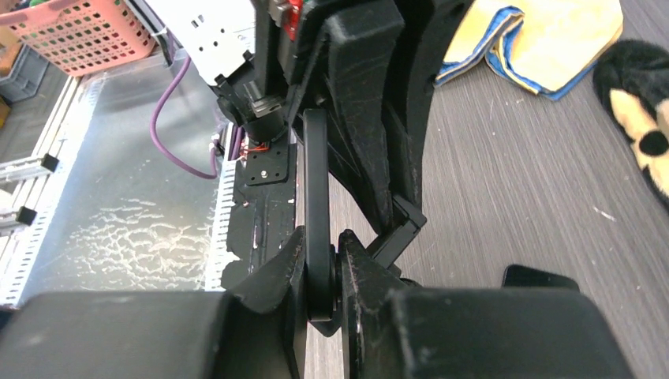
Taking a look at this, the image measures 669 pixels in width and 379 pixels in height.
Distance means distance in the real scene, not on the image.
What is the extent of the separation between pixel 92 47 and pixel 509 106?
0.833 m

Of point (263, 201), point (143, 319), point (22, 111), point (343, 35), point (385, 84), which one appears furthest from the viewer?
point (22, 111)

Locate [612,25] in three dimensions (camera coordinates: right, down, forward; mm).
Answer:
(395, -235, 472)

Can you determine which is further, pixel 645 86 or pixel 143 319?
pixel 645 86

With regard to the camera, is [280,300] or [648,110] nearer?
[280,300]

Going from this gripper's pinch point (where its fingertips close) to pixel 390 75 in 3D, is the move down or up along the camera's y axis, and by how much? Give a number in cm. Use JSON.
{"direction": "up", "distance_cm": 6.5}

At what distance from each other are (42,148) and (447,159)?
0.812 m

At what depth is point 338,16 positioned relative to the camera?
0.098 m

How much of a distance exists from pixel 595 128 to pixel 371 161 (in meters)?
0.438

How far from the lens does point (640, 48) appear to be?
1.401 ft

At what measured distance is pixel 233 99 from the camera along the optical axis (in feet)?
1.432

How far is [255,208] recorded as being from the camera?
0.510 meters

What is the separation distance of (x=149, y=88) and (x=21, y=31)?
265 millimetres

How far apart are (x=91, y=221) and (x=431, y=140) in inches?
22.82

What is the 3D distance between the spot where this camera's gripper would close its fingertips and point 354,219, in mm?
318

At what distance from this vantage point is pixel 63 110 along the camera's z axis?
2.501 feet

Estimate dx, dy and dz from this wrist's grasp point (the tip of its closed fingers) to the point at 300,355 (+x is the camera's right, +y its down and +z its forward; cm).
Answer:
(-0.5, 2.7, -5.6)

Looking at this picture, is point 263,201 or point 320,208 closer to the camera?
point 320,208

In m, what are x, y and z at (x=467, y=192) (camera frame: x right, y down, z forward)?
(0.178, -0.002, 0.442)

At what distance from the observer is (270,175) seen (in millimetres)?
524

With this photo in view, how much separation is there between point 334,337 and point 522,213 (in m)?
0.270

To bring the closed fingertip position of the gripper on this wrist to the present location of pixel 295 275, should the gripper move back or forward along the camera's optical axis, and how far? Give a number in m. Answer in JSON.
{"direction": "back", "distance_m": 0.057}

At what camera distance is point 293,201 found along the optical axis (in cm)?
50.1

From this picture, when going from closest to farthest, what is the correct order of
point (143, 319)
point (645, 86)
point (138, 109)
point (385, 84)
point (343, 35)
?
point (143, 319), point (343, 35), point (385, 84), point (645, 86), point (138, 109)

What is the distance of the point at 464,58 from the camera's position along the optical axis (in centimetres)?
50.1

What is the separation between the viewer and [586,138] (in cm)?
43.3

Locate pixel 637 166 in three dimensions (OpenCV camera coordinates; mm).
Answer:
(365, -33, 401)
